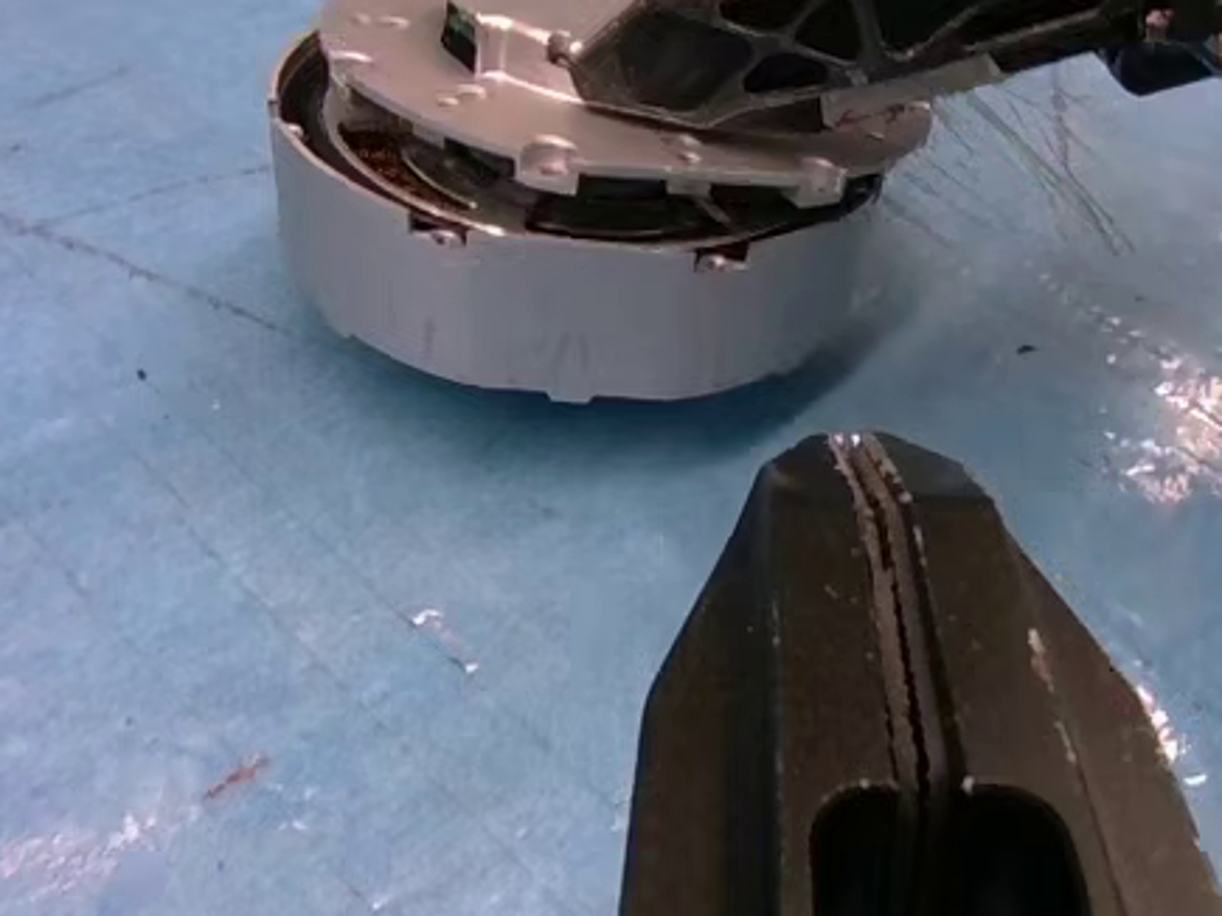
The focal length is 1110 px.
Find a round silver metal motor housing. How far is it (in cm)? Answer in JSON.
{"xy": [509, 237], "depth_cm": 14.0}
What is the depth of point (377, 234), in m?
0.144
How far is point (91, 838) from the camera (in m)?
0.120
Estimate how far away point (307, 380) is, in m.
0.172
